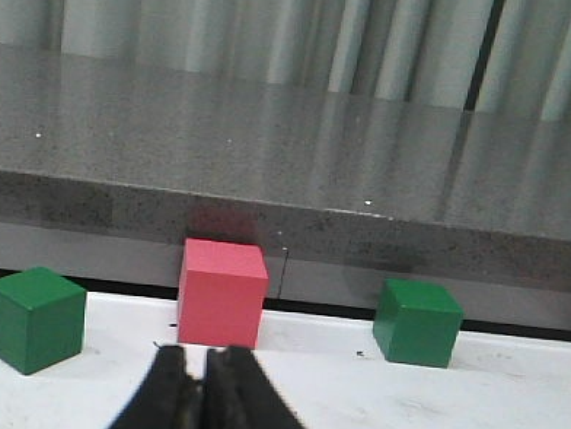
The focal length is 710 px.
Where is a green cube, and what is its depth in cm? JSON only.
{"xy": [34, 310], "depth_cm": 45.1}
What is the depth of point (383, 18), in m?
1.165
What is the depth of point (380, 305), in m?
0.573
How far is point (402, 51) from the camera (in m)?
1.168
